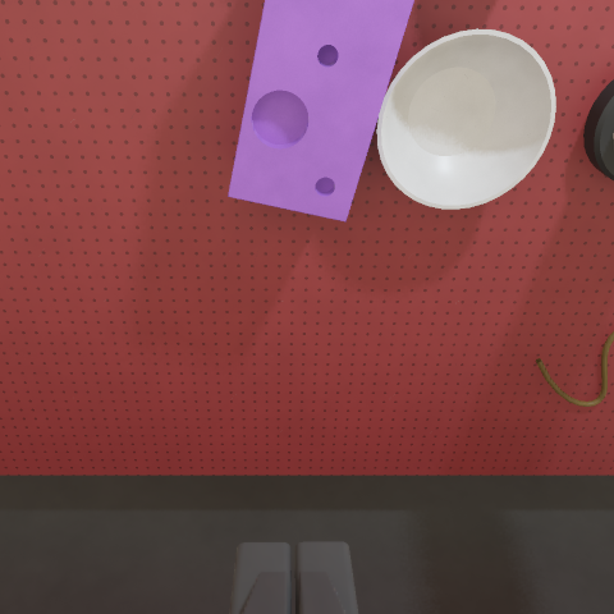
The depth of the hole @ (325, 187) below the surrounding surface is 0.8 cm.
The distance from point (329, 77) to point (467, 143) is 14.3 cm.
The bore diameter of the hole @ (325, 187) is 1.4 cm.
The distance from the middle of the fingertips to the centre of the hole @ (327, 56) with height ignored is 4.5 cm.
